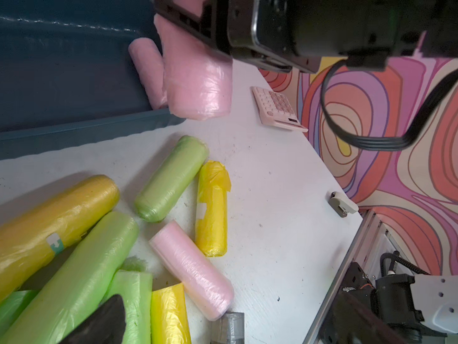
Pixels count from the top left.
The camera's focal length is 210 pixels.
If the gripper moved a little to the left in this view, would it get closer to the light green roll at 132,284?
yes
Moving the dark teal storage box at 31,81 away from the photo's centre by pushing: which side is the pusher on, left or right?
right
